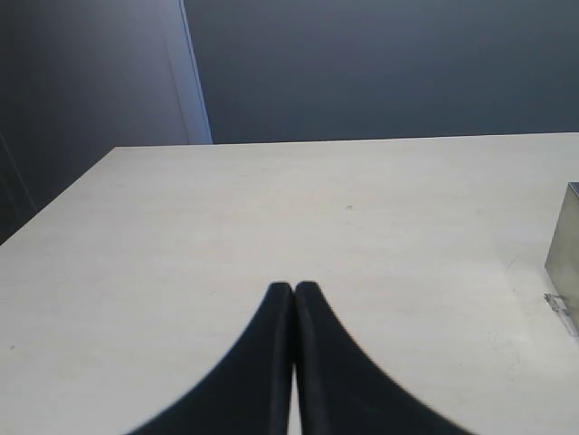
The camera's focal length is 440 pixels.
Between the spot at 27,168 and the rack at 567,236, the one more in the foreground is the rack at 567,236.
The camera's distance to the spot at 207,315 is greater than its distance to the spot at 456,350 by 56 millimeters.
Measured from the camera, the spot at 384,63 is 930 millimeters away.
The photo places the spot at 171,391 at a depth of 334 millimeters.
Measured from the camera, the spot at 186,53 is 956 millimeters away.
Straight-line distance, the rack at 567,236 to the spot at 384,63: 637 millimeters.
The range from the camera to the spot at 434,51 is 907 millimeters.
